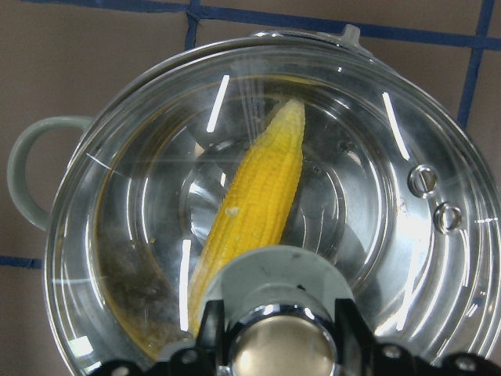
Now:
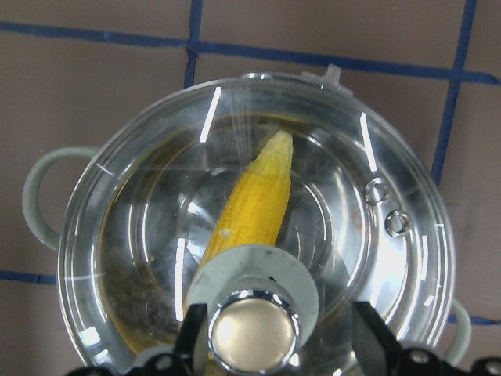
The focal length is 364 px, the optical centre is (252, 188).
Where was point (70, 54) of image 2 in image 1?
[61, 20]
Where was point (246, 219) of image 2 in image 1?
[254, 197]
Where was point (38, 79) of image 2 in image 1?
[26, 48]
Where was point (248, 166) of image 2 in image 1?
[256, 139]
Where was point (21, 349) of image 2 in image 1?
[16, 338]
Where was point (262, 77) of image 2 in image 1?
[273, 35]
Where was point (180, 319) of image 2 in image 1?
[183, 305]
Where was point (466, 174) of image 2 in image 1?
[488, 150]
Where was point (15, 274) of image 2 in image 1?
[7, 259]
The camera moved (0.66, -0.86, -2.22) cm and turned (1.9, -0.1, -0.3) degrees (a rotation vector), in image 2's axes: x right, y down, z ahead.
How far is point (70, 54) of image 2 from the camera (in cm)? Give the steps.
In image 1: (61, 20)
Lens distortion: small
With the camera's turn undone = (61, 20) rotated by (-1.9, 0.1, 0.3) degrees = (65, 34)
Shift in y = 34 - 54 = -20 px
Pixels from centre = 34 - 188 = -154 px
Depth = (focal length · move down - pixels from centre · move ahead) / shift = (364 · (-0.86) - (-154) · (-2.22)) / (-20) = (-313.04 - 341.88) / (-20) = -654.92 / (-20) = 32.7 cm
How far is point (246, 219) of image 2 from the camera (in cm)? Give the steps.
In image 1: (254, 197)
Lens distortion: small
With the camera's turn undone = (254, 197) rotated by (-1.9, 0.1, 0.3) degrees = (255, 209)
Shift in y = 209 - 219 = -10 px
Pixels from centre = 209 - 188 = 21 px
Depth = (focal length · move down - pixels from centre · move ahead) / shift = (364 · (-0.86) - 21 · (-2.22)) / (-10) = (-313.04 - (-46.62)) / (-10) = -266.42 / (-10) = 26.6 cm
